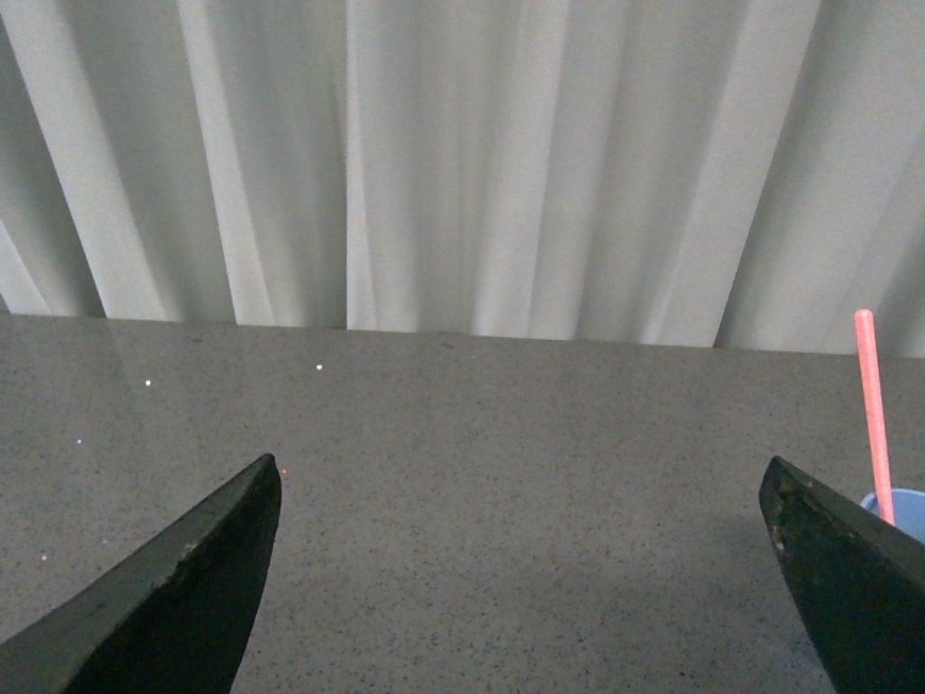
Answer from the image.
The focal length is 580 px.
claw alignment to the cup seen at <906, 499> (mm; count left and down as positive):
[-257, 176]
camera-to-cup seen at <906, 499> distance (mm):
341
